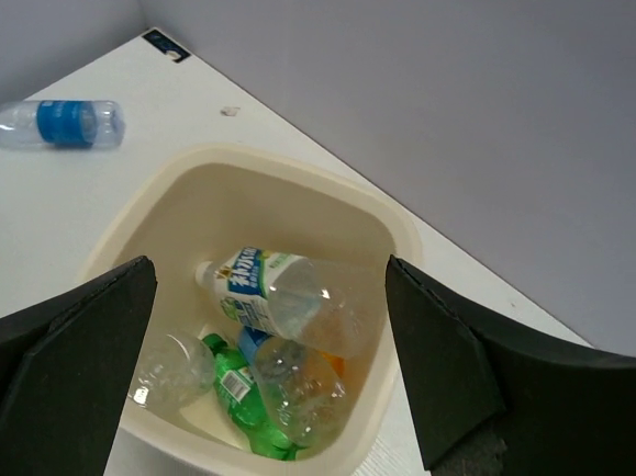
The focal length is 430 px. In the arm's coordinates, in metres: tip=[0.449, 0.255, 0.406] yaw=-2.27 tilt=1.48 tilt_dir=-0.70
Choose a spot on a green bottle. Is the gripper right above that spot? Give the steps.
Green bottle: pixel (235, 388)
Where the gripper would land: (271, 408)
Error right in the image ≈ -0.036 m
Error up in the image ≈ 0.029 m
Image right, in the arm's axes = (cos(yaw), sin(yaw)) = (cos(-2.27), sin(-2.27)) = (-0.644, -0.765)
Image up, in the arm's axes = (-sin(yaw), cos(yaw)) = (0.765, -0.644)
Move = error right · image right + error up · image up = -0.036 · (-0.644, -0.765) + 0.029 · (0.765, -0.644) = (0.045, 0.009) m
Goal = tip + move = (0.449, 0.255) + (0.045, 0.009) = (0.494, 0.264) m
Length of the move = √(0.045² + 0.009²) = 0.046 m
Lined up (within 0.02 m)? 0.046 ≥ 0.02, so no
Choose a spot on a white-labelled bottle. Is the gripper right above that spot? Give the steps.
White-labelled bottle: pixel (277, 295)
Where the gripper would land: (271, 408)
Error right in the image ≈ 0.003 m
Error up in the image ≈ 0.077 m
Image right, in the arm's axes = (cos(yaw), sin(yaw)) = (cos(-2.27), sin(-2.27)) = (-0.644, -0.765)
Image up, in the arm's axes = (-sin(yaw), cos(yaw)) = (0.765, -0.644)
Move = error right · image right + error up · image up = 0.003 · (-0.644, -0.765) + 0.077 · (0.765, -0.644) = (0.057, -0.052) m
Goal = tip + move = (0.449, 0.255) + (0.057, -0.052) = (0.506, 0.203) m
Length of the move = √(0.057² + (-0.052)²) = 0.077 m
Lined up (within 0.02 m)? 0.077 ≥ 0.02, so no
